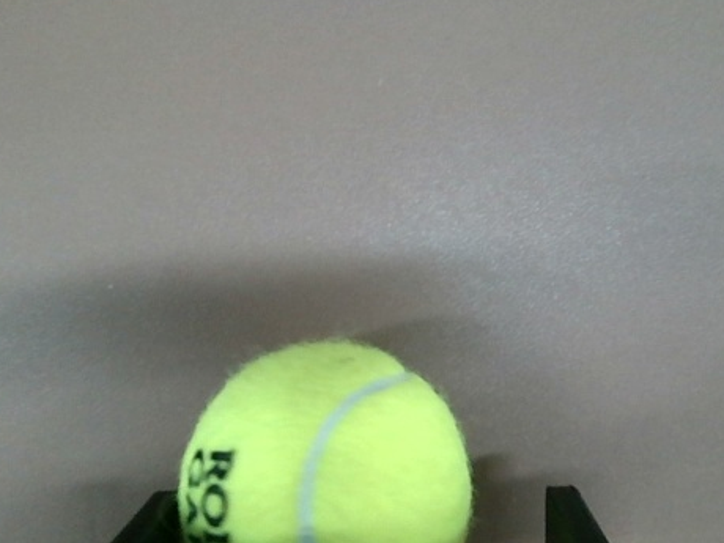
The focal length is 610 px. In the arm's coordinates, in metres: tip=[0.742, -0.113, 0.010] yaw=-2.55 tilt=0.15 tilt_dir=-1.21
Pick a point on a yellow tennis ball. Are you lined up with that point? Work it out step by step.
Yellow tennis ball: at (326, 496)
Where the gripper would land: (368, 506)
Offset right in the image: about -0.006 m
Offset up in the image: about 0.018 m
Image right, in the arm's axes = (cos(yaw), sin(yaw)) = (cos(-2.55), sin(-2.55)) = (-0.830, -0.558)
Image up, in the arm's axes = (-sin(yaw), cos(yaw)) = (0.558, -0.830)
Move = offset right * image right + offset up * image up = -0.006 * (-0.830, -0.558) + 0.018 * (0.558, -0.830) = (0.015, -0.012) m
Target = tip + move = (0.742, -0.113) + (0.015, -0.012) = (0.757, -0.125) m
Distance to move = sqrt(0.015^2 + (-0.012)^2) = 0.019 m
Lined up (within 0.02 m)? 0.019 < 0.02, so yes
